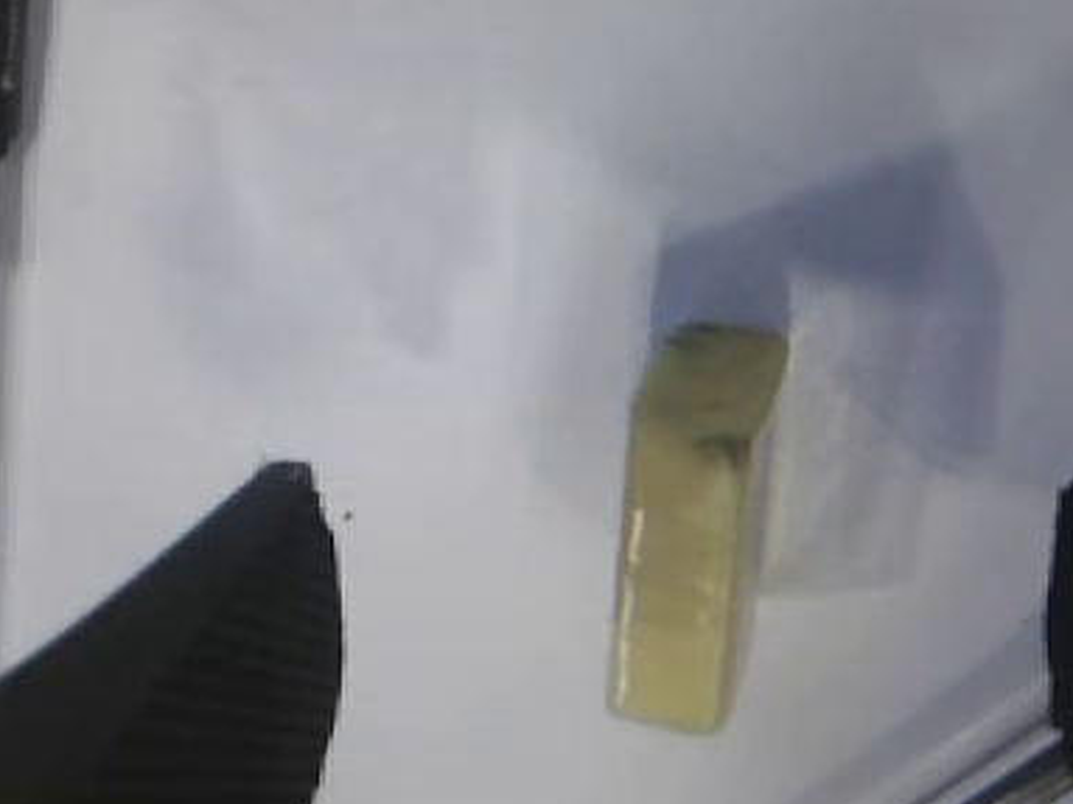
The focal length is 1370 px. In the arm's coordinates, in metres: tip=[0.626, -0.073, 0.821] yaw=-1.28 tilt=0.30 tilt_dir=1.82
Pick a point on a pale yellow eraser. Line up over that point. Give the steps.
Pale yellow eraser: at (712, 379)
Going straight down, the gripper lands at: (686, 491)
Gap right in the image ≈ 0.000 m
Gap up in the image ≈ 0.005 m
Image right, in the arm's axes = (cos(yaw), sin(yaw)) = (cos(-1.28), sin(-1.28)) = (0.287, -0.958)
Image up, in the arm's axes = (-sin(yaw), cos(yaw)) = (0.958, 0.287)
Move = gap right × image right + gap up × image up = 0.000 × (0.287, -0.958) + 0.005 × (0.958, 0.287) = (0.005, 0.001) m
New position = tip + move = (0.626, -0.073) + (0.005, 0.001) = (0.631, -0.072) m
Distance to move = √(0.005² + 0.001²) = 0.005 m
Lined up to begin with (within 0.02 m)? 0.005 < 0.02, so yes
